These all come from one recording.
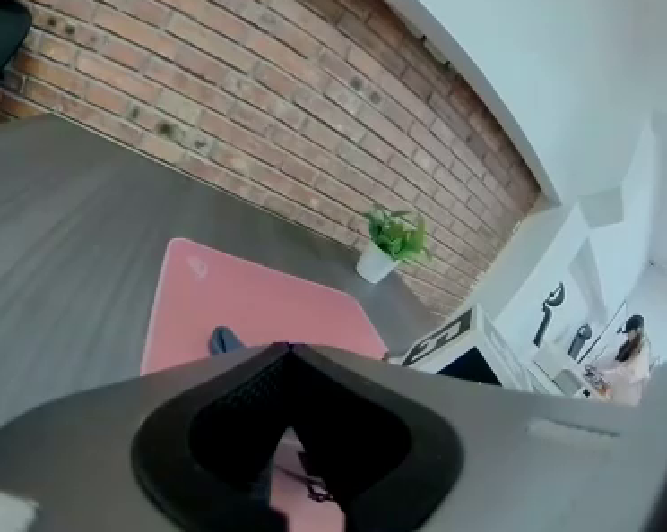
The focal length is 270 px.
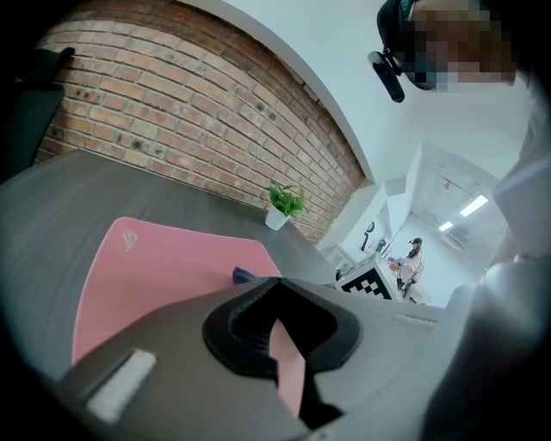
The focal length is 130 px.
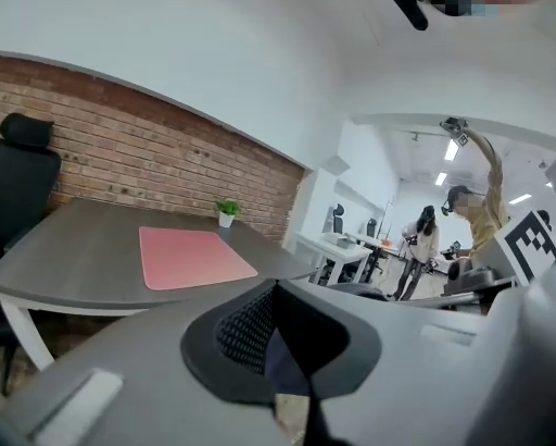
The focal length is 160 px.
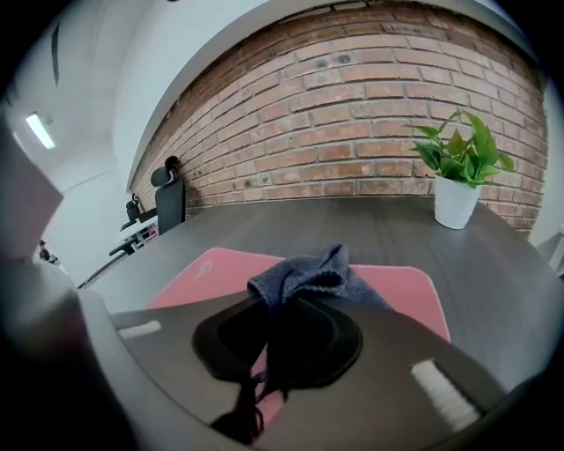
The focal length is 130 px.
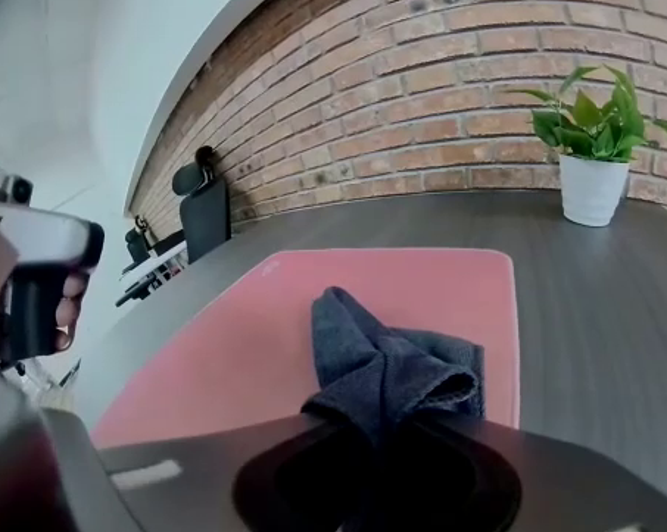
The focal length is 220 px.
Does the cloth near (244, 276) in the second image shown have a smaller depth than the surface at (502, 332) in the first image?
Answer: Yes
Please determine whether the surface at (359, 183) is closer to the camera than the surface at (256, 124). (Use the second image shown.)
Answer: No
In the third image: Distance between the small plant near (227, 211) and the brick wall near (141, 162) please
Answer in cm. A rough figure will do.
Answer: 63 cm
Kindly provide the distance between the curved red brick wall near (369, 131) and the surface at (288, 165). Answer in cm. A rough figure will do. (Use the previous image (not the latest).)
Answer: 28 cm
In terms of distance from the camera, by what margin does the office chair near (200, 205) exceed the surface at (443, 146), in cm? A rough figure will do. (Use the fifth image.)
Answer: 56 cm
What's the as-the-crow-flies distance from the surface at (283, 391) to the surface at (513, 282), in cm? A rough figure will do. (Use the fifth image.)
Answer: 23 cm
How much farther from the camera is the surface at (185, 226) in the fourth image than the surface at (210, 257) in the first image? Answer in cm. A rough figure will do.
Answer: 10 cm
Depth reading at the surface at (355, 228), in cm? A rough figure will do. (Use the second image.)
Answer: 115 cm
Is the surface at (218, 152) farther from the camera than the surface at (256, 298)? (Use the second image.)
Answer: Yes
